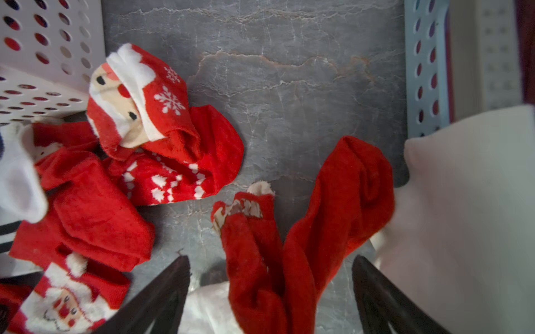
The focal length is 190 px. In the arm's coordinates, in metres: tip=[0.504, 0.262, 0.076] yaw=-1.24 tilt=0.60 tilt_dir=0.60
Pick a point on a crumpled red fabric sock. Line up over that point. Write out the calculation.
Crumpled red fabric sock: at (318, 220)
Going straight down, the gripper lands at: (270, 268)
Gap right in the image ~ 0.026 m
Gap up in the image ~ 0.020 m
Image right, in the arm's axes = (cos(yaw), sin(yaw)) = (cos(-1.24), sin(-1.24)) = (0.325, -0.946)
Image up, in the arm's axes = (-sin(yaw), cos(yaw)) = (0.946, 0.325)
Move = gap right * image right + gap up * image up = 0.026 * (0.325, -0.946) + 0.020 * (0.946, 0.325) = (0.027, -0.018) m
Target = tip + move = (0.504, 0.262) + (0.027, -0.018) = (0.531, 0.244) m
Length of the move = sqrt(0.027**2 + (-0.018)**2) = 0.032 m
Lined up before moving (within 0.02 m)? 0.032 >= 0.02, so no
